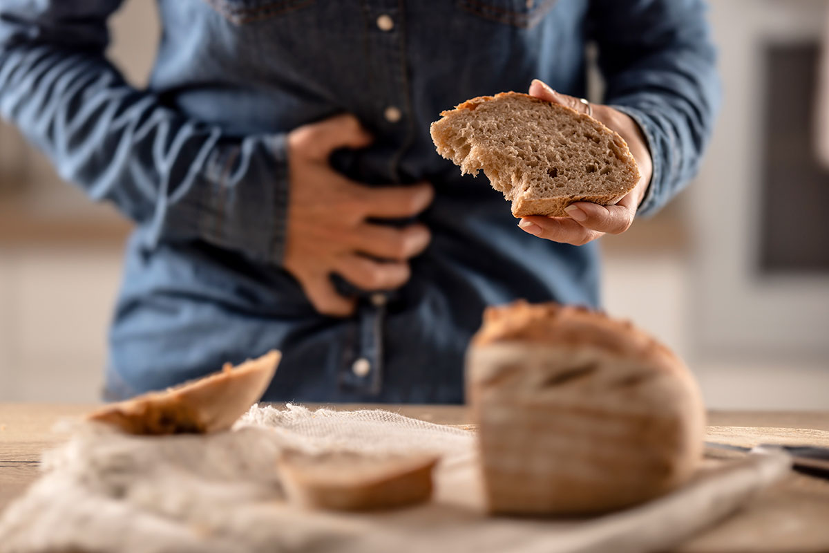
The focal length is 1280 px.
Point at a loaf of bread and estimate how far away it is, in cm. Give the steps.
Position in the image: (577, 411)
Edge pixels: (467, 365), (699, 461)
Size in the image = sqrt((699 - 467)^2 + (461 - 365)^2) = 251 px
Physical size ≈ 14.0 cm
Depth = focal length * physical size / size in the image = 1280 * 14.0 / 251 = 71.4 cm
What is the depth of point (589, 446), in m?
0.705
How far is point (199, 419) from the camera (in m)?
0.818
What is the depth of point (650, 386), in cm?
71.3
